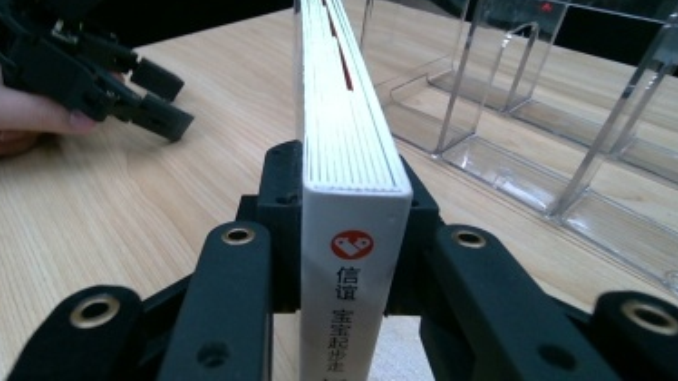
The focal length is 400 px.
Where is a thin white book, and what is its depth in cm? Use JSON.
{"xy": [356, 187], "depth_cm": 6.7}
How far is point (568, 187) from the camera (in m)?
0.217
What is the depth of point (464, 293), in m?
0.061
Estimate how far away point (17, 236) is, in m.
0.223
